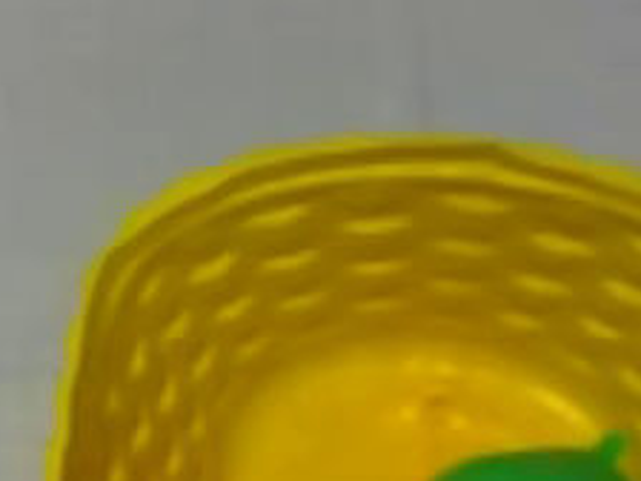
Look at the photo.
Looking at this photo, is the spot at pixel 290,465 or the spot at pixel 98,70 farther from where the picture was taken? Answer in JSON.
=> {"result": "spot at pixel 98,70"}
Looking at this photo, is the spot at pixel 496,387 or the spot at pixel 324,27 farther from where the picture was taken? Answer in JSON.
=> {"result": "spot at pixel 324,27"}
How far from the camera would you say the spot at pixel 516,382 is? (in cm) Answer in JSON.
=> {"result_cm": 33.7}
